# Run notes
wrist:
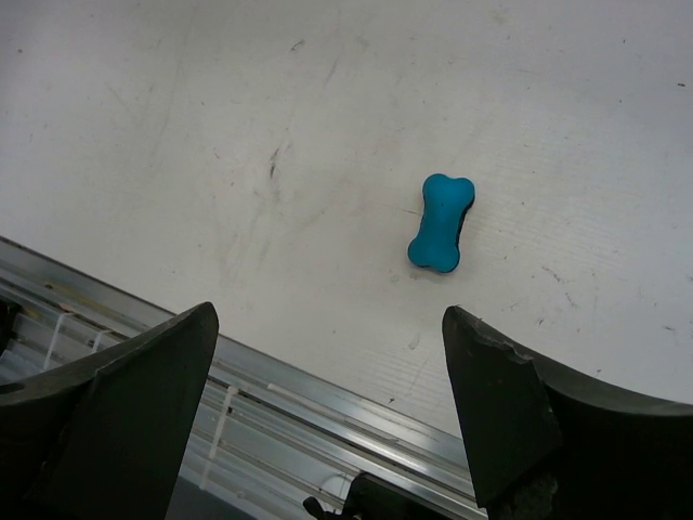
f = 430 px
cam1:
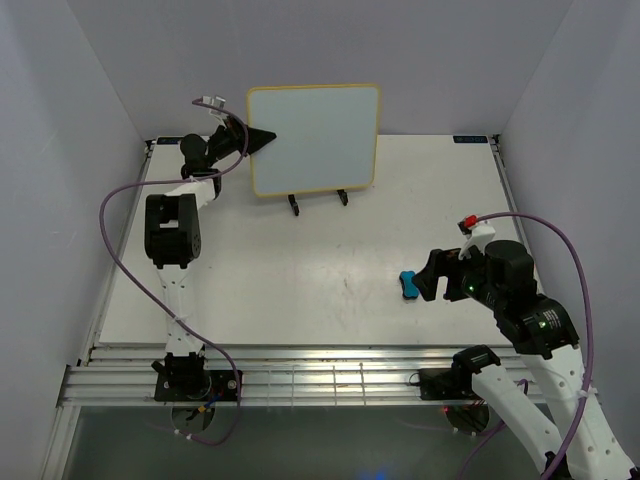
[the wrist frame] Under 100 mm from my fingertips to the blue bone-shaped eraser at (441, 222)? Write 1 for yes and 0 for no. 0
